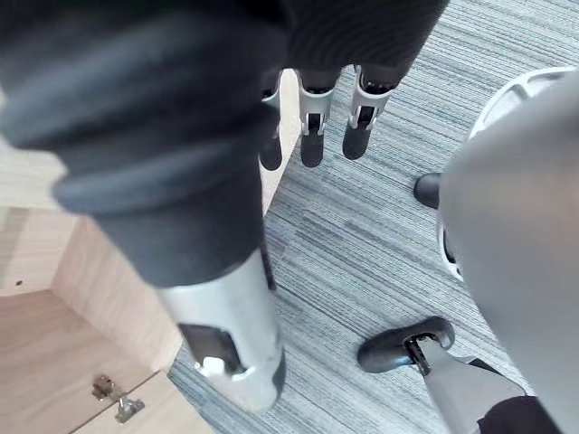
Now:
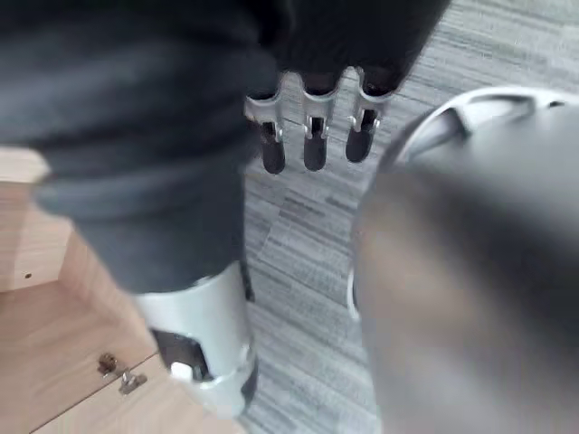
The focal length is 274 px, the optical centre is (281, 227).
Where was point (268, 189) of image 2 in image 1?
[286, 207]
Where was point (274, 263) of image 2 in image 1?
[287, 285]
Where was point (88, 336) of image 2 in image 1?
[81, 353]
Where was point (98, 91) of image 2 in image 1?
on the gripper
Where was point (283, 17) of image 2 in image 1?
on the gripper
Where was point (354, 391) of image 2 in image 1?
[363, 423]
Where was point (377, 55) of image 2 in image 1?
on the gripper
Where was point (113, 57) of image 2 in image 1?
on the gripper
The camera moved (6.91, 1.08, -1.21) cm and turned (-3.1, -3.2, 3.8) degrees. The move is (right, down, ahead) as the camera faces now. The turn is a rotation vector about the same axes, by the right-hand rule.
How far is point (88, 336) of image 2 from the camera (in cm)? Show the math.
In image 1: (81, 353)
Lens distortion: small
Corrected for the turn = (81, 353) rotated by (3.1, 3.2, -3.8) degrees = (115, 343)
Parallax in x = 115 - 88 = 27 px
Pixels from centre = 115 - 281 = -166 px
Depth = (focal length * move right - pixels from centre * move ahead) / parallax = (274 * 6.91 - (-166) * (-1.21)) / 27 = (1893.34 - 200.86) / 27 = 1692.48 / 27 = 62.7 cm
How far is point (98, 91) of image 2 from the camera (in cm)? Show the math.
In image 1: it moves with the camera, so can't triangulate
Estimated depth ≈ 3.5 cm
